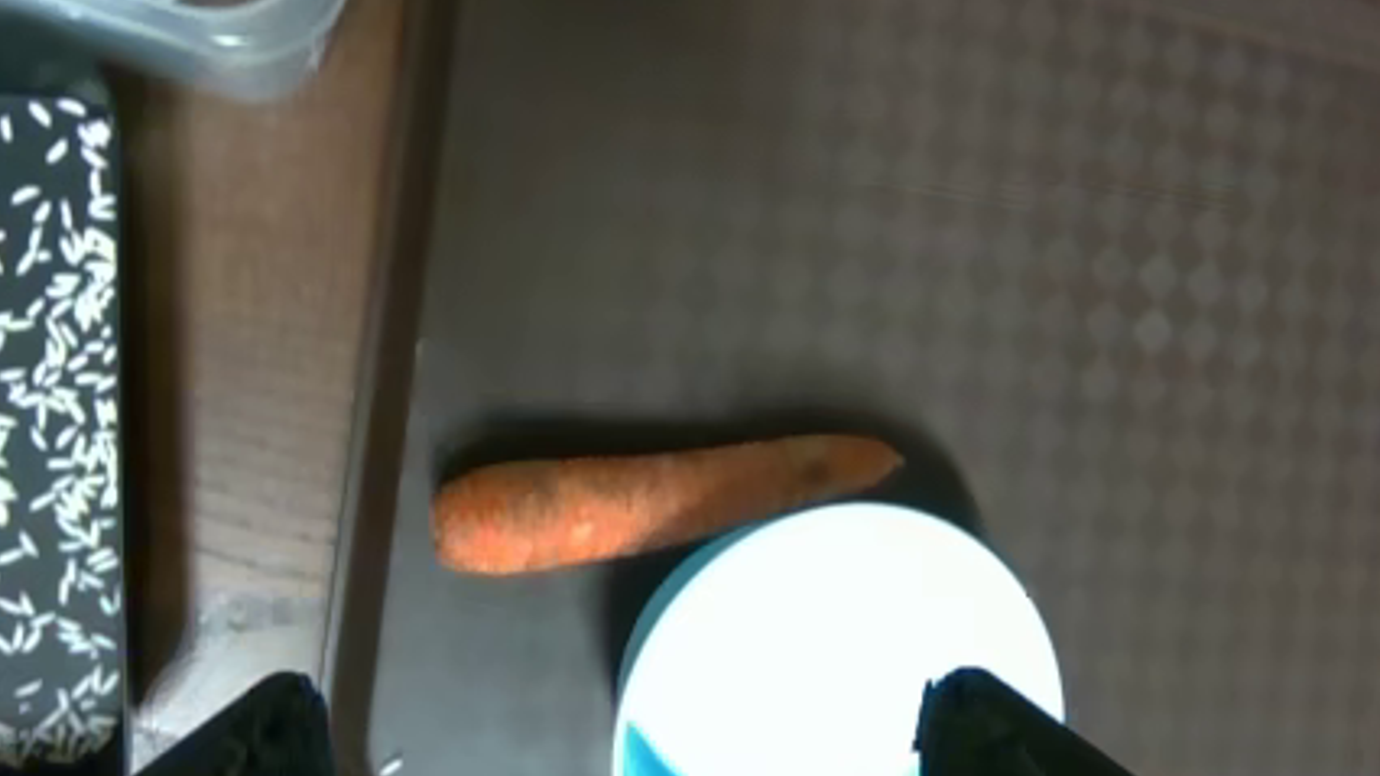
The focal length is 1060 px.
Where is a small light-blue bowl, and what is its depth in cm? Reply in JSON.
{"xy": [829, 608], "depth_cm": 30.8}
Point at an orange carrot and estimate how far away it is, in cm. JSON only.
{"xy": [534, 514], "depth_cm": 26.1}
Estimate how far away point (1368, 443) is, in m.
0.353
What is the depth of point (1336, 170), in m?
0.349
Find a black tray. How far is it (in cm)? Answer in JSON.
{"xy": [888, 154], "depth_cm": 31.2}
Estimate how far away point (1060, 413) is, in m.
0.326
